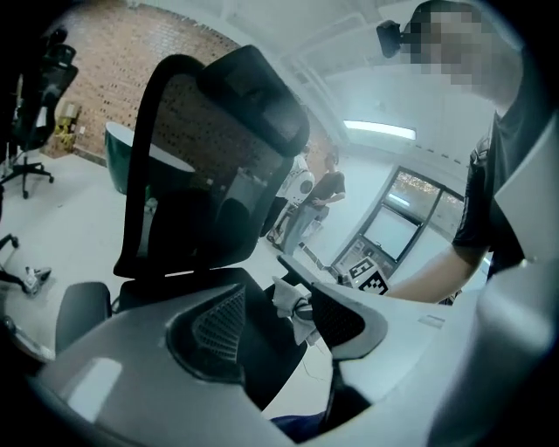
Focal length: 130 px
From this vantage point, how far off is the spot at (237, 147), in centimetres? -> around 32.4 centimetres
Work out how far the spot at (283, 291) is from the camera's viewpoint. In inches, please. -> around 10.8 inches
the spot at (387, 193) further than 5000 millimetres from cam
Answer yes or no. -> no
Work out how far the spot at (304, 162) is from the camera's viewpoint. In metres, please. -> around 1.663 metres
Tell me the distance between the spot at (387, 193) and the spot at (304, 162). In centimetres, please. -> around 190.5 centimetres
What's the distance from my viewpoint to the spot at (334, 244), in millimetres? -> around 2496 millimetres
